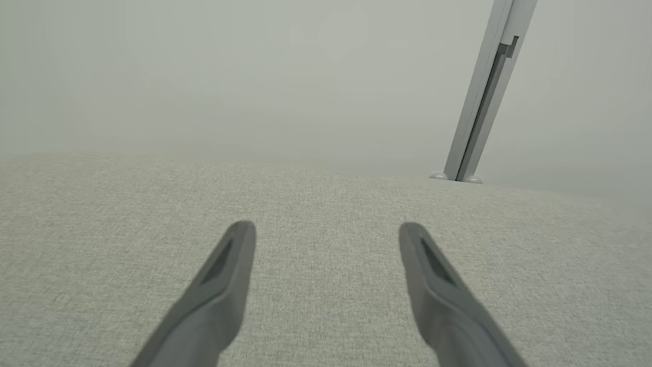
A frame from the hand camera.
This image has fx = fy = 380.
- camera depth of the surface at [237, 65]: 67.5 centimetres
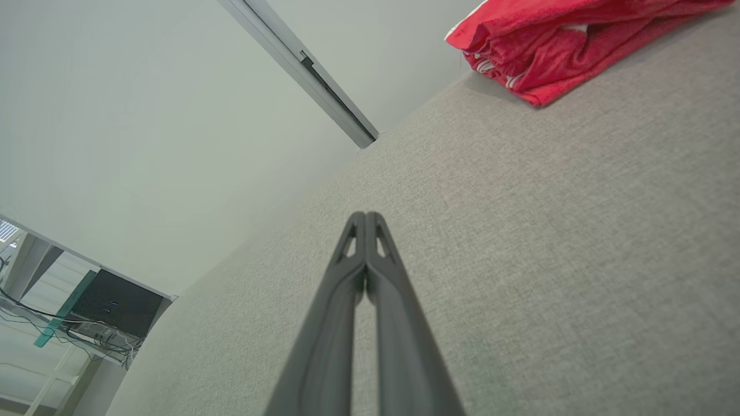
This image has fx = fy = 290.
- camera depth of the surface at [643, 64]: 19.1 centimetres
